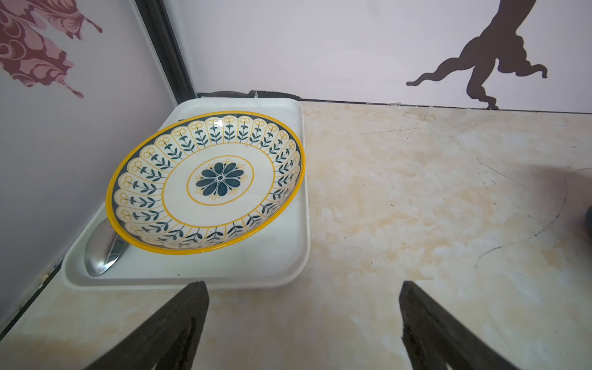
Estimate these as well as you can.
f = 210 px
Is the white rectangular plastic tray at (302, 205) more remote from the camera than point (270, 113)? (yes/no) No
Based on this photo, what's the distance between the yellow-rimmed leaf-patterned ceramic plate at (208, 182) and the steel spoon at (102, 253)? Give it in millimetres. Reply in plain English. Somewhere around 107 mm.
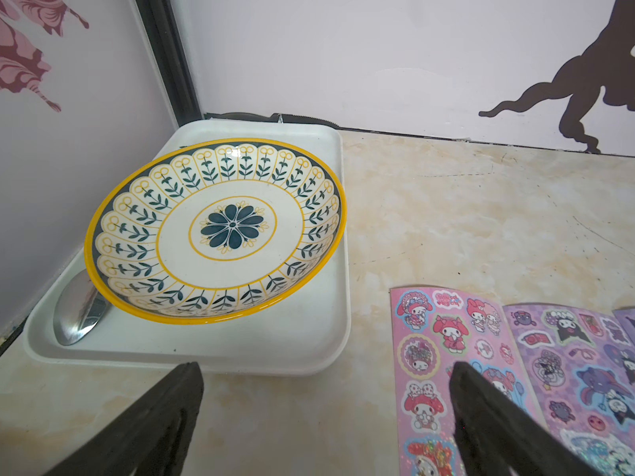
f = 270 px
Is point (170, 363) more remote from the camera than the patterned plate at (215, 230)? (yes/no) No
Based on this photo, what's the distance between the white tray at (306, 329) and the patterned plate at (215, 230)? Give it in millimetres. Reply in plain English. Somewhere around 117 mm.
